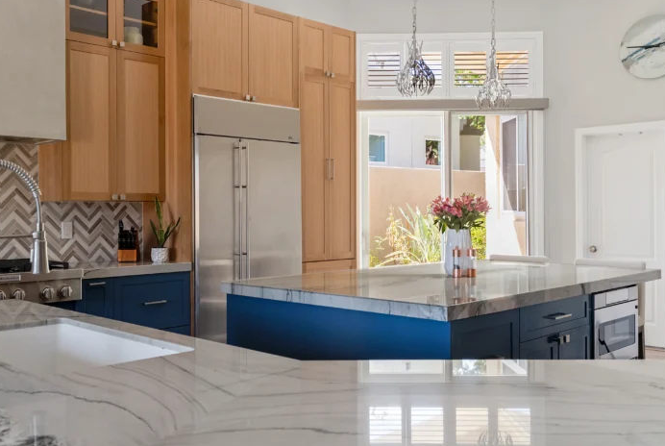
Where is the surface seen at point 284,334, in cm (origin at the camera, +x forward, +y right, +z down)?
(274, -19, 45)

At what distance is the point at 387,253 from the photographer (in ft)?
20.9

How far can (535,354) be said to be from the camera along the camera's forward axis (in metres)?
2.76

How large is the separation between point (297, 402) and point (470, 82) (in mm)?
5713

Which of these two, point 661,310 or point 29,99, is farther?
point 661,310

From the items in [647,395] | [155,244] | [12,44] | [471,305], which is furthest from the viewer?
[155,244]

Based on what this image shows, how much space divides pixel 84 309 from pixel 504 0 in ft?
15.7

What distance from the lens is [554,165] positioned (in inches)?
256

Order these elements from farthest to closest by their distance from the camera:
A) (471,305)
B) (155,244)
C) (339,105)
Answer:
(339,105) > (155,244) > (471,305)

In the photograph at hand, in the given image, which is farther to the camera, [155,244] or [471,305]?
[155,244]

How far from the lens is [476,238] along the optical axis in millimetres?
6485

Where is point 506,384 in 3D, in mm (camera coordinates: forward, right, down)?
(1206, 306, 284)

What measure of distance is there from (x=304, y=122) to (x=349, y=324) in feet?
9.26

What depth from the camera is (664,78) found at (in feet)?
19.4

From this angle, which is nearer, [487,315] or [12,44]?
[487,315]

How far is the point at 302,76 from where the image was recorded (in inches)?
200

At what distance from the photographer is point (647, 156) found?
605 cm

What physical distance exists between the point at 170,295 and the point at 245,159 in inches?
41.6

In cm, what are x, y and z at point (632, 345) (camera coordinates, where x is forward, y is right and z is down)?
(358, 155, 63)

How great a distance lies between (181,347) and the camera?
1.50m

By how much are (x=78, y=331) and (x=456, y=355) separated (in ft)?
4.01

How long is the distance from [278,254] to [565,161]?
316 cm

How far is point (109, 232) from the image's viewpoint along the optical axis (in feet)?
14.7
